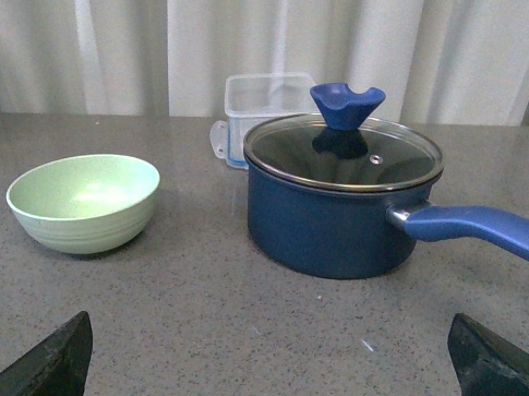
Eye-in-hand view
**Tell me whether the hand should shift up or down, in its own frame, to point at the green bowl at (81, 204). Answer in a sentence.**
Move down.

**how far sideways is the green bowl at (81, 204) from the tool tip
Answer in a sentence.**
It comes to 6.1 inches to the left.

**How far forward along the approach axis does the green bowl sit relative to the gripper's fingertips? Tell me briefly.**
Roughly 12.4 inches.

